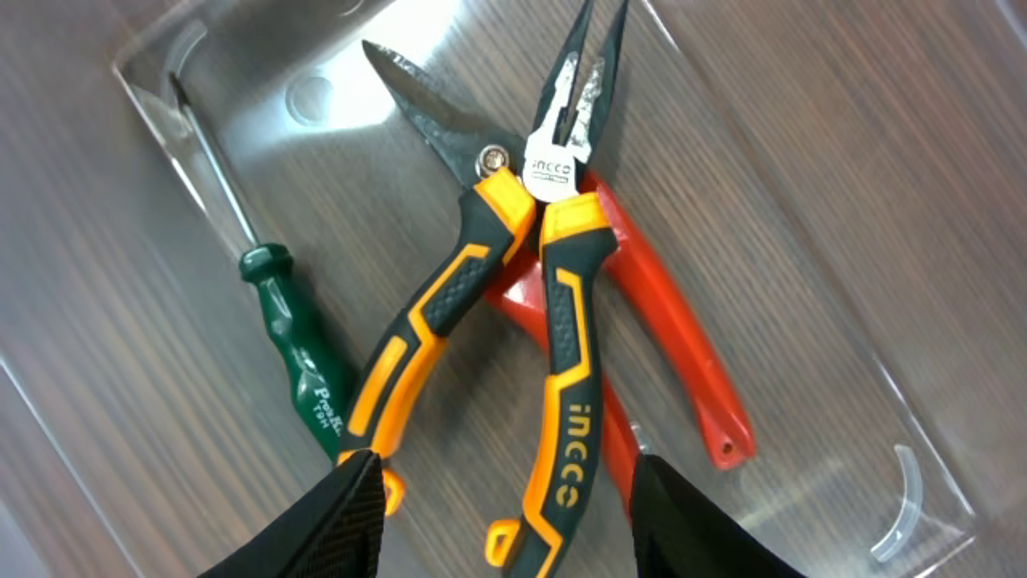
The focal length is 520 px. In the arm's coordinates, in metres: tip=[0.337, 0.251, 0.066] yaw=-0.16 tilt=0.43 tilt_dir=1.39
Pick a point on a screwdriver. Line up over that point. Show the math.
Screwdriver: pixel (323, 374)
Spot straight below the gripper: (506, 392)
Offset right in the picture ≈ -0.055 m
Offset up in the picture ≈ 0.008 m
Picture right, in the arm's axes = (cos(yaw), sin(yaw)) = (cos(-0.16), sin(-0.16)) = (0.987, -0.159)
Picture up, in the arm's axes = (-sin(yaw), cos(yaw)) = (0.159, 0.987)
Move = offset right × picture right + offset up × picture up = -0.055 × (0.987, -0.159) + 0.008 × (0.159, 0.987) = (-0.053, 0.017) m
Target = tip + move = (0.337, 0.251) + (-0.053, 0.017) = (0.284, 0.268) m
Length of the move = √((-0.053)² + 0.017²) = 0.056 m
Lined up before the move (within 0.02 m)? 0.056 ≥ 0.02, so no
